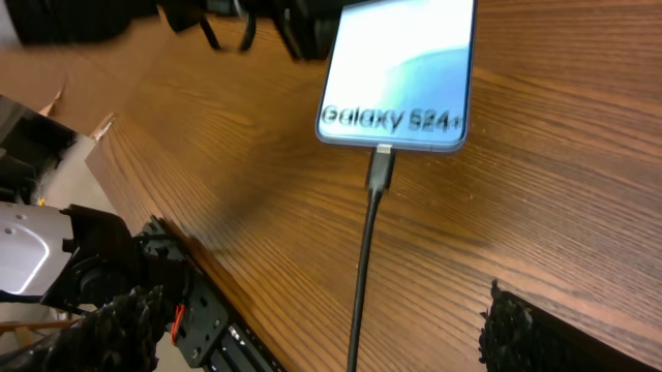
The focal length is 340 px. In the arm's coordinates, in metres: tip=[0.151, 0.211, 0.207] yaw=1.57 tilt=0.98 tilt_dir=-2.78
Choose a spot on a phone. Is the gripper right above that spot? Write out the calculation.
Phone: at (396, 94)
Where the gripper would land: (456, 335)
Error right in the picture ≈ 0.016 m (measured in the arm's xy plane; from this camera angle, the point appears left of the landing spot)
Error up in the picture ≈ 0.104 m
Picture right, in the arm's axes = (cos(yaw), sin(yaw)) = (cos(1.57), sin(1.57)) = (0.001, 1.000)
Picture up, in the arm's axes = (-sin(yaw), cos(yaw)) = (-1.000, 0.001)
Move = error right * picture right + error up * picture up = 0.016 * (0.001, 1.000) + 0.104 * (-1.000, 0.001) = (-0.104, 0.016) m
Goal = tip + move = (0.151, 0.211) + (-0.104, 0.016) = (0.047, 0.227) m
Length of the move = sqrt((-0.104)^2 + 0.016^2) = 0.105 m
Lined up (within 0.02 m)? 0.105 >= 0.02, so no
